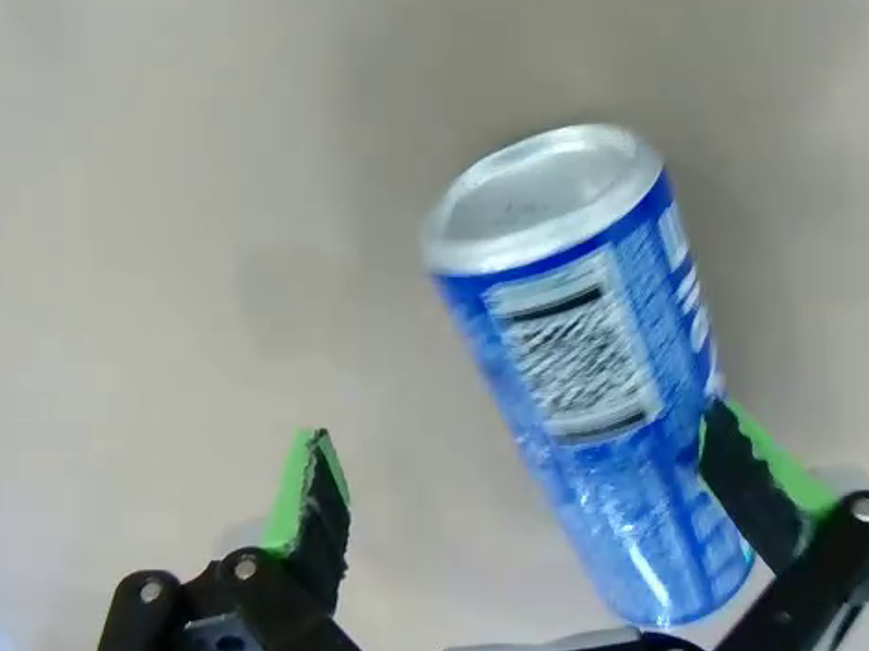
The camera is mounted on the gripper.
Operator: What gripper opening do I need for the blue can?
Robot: Probably around 45 millimetres.
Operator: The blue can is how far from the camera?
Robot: I'd say 119 millimetres.
